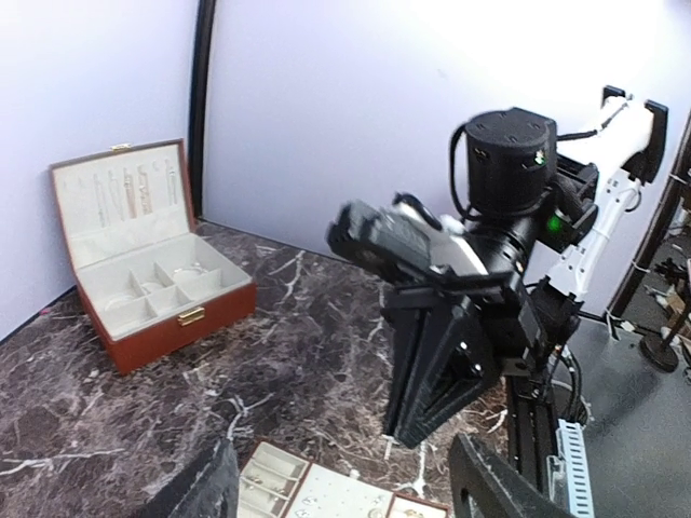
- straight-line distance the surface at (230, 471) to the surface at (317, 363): 424 mm
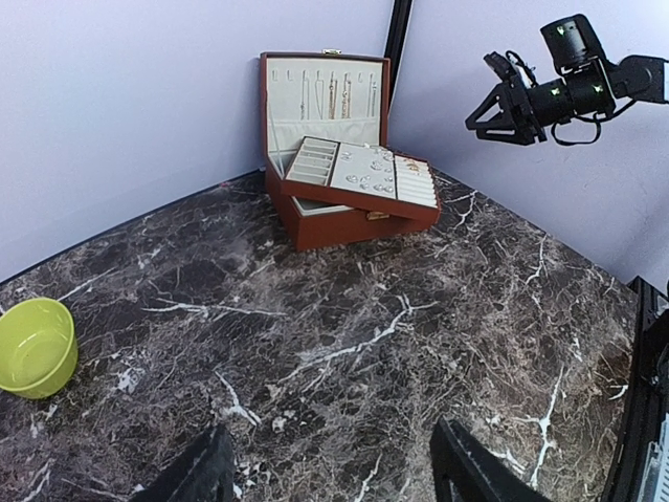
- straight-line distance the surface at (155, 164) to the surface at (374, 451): 490 mm
